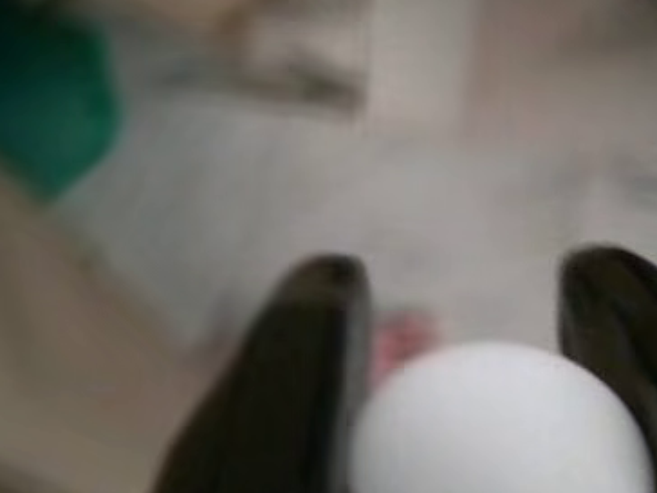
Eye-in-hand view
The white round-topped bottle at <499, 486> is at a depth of 0.063 m.
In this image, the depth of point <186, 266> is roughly 0.862 m.
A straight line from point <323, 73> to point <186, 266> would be 0.270 m long.
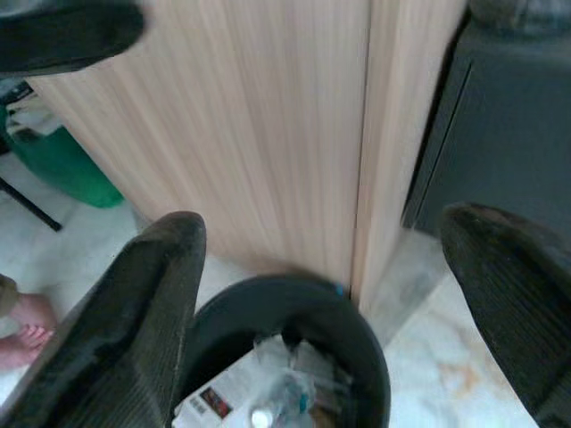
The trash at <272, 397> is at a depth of 0.556 m.
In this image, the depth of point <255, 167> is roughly 0.417 m.
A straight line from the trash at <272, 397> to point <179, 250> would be 0.559 m long.
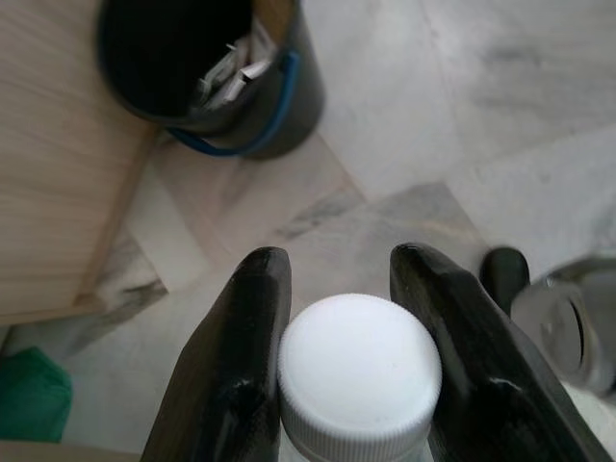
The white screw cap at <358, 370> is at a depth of 0.063 m.
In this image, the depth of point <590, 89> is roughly 0.604 m.
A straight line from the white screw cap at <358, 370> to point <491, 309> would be 0.025 m long.
